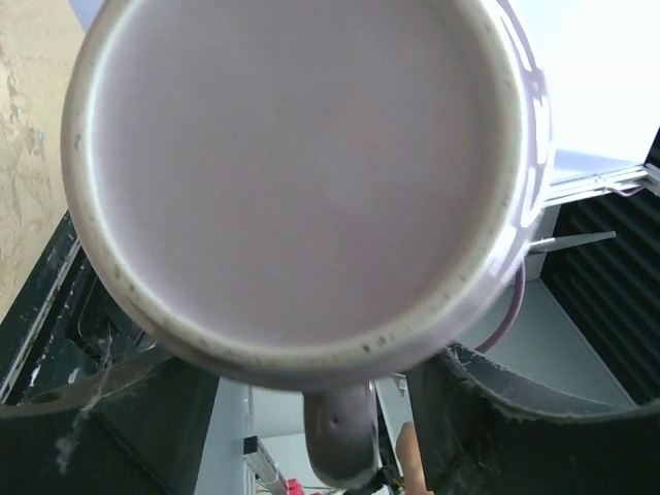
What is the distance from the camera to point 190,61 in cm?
7.5

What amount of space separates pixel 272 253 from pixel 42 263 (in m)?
0.336

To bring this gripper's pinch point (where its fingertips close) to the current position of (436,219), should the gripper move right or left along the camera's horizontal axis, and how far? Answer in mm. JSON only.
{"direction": "right", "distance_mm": 27}

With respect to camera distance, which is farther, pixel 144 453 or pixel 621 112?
pixel 621 112

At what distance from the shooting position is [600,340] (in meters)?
2.747

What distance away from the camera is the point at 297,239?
0.247ft

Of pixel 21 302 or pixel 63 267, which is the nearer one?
pixel 21 302

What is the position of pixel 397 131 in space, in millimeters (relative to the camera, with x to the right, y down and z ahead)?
(11, -22, 74)

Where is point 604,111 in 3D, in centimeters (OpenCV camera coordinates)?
(49.2, -25.4, 72.3)

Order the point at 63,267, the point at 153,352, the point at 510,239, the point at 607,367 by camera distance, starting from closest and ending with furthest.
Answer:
the point at 510,239 → the point at 153,352 → the point at 63,267 → the point at 607,367

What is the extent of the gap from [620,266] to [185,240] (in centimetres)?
313.7

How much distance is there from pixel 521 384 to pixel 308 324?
0.146 ft

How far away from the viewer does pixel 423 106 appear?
7.3cm

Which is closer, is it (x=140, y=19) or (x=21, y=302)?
(x=140, y=19)

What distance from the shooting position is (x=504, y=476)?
0.061 m

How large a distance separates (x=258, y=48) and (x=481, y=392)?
76 millimetres

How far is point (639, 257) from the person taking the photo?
2466 millimetres

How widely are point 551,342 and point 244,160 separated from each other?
3291 mm

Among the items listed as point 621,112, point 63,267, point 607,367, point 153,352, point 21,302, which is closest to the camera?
point 153,352

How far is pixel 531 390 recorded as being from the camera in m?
0.074

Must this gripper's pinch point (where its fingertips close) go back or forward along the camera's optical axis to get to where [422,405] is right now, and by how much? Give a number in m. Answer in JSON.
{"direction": "back", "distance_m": 0.037}

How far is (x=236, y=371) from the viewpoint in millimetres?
74

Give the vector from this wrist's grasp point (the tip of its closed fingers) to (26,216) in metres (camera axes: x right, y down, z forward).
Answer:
(-0.238, -0.053, 0.167)

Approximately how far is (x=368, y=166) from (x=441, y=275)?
0.079 feet

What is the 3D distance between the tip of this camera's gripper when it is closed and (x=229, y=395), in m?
0.667

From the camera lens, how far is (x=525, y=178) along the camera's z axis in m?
0.070

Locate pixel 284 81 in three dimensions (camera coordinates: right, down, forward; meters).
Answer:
(-0.010, -0.032, 0.075)
